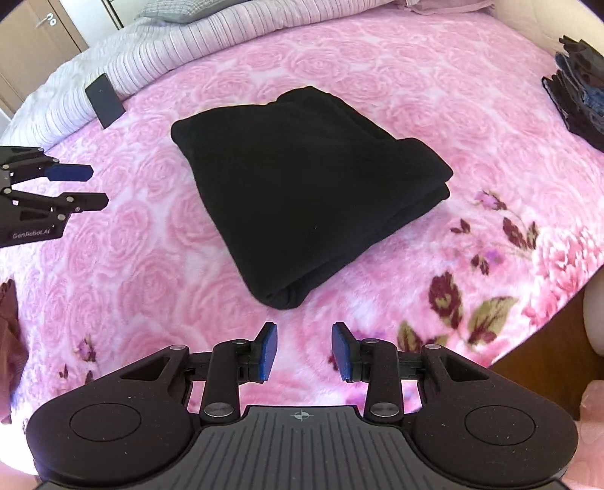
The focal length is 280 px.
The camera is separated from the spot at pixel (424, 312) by 26.6 cm.
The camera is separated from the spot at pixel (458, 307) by 26.1 cm.
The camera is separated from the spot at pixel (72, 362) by 29.9 cm.
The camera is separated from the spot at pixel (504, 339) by 23.7 cm.
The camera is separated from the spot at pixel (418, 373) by 8.2 cm.
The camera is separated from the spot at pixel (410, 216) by 29.3 cm.
